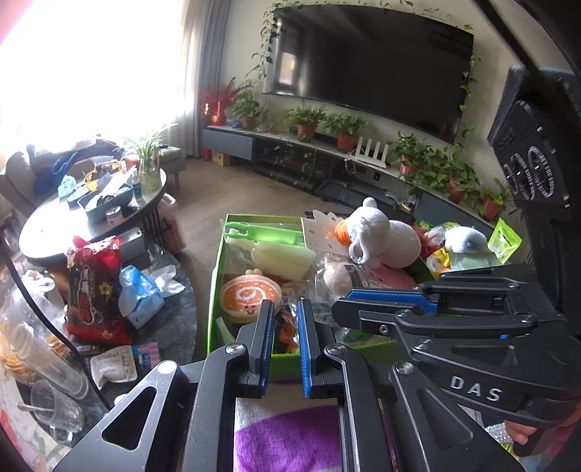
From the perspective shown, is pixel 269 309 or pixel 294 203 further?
pixel 294 203

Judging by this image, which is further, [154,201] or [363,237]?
[154,201]

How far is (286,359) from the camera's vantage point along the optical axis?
15.5 centimetres

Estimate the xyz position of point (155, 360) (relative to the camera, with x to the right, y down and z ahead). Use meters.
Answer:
(-0.255, 0.215, 0.333)

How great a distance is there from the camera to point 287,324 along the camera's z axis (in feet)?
0.627

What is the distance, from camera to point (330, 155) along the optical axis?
145.4 centimetres

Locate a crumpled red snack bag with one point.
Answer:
(93, 291)

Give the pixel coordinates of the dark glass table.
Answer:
(182,320)

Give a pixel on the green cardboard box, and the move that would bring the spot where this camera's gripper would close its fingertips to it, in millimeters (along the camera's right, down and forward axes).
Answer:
(215, 291), offset (-66, 4, 62)

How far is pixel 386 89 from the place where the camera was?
1148 mm

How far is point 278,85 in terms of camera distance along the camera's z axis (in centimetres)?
155.7

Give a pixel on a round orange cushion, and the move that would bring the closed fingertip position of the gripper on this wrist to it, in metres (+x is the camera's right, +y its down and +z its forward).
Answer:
(251,296), offset (-0.036, 0.011, 0.077)

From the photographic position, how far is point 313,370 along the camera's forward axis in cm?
7.1

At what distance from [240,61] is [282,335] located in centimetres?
239.8

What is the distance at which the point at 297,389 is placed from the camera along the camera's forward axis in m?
0.192

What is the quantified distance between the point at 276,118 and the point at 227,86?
714 mm

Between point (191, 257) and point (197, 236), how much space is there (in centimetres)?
17.3

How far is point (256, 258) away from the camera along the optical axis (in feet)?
0.796

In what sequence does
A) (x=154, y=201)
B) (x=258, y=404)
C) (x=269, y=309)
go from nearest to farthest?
1. (x=269, y=309)
2. (x=258, y=404)
3. (x=154, y=201)

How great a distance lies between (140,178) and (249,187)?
115.6 cm

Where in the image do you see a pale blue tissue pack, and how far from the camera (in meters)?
[140,296], 0.388 meters

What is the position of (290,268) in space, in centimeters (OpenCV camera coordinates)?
(0.2, 2.1, 23.9)
